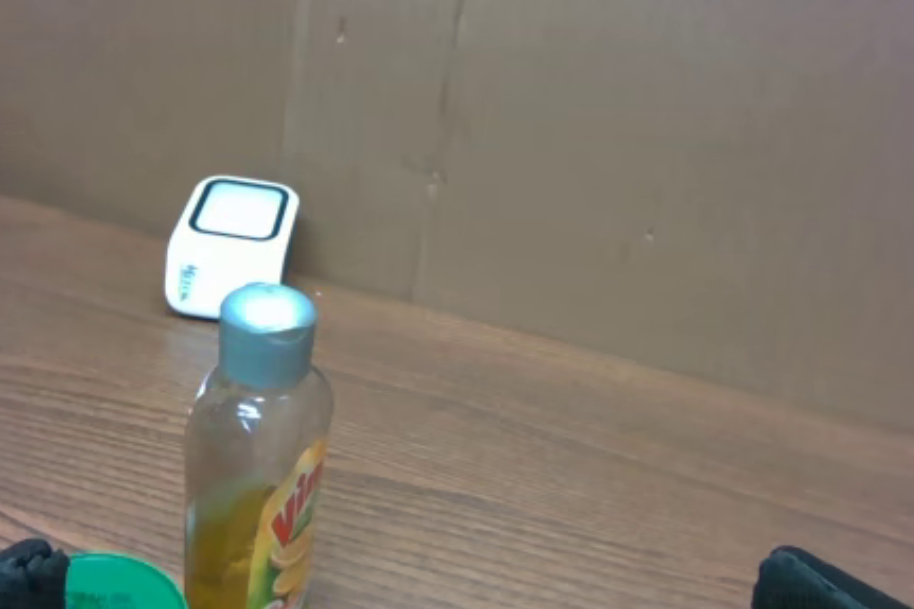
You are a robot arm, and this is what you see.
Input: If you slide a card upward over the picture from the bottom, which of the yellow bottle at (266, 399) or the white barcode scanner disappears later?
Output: the white barcode scanner
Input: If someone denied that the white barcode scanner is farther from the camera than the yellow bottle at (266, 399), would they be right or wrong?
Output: wrong
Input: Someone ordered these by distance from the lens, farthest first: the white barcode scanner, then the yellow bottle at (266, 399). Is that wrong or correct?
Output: correct
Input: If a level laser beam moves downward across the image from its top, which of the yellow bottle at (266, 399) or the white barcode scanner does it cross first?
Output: the white barcode scanner
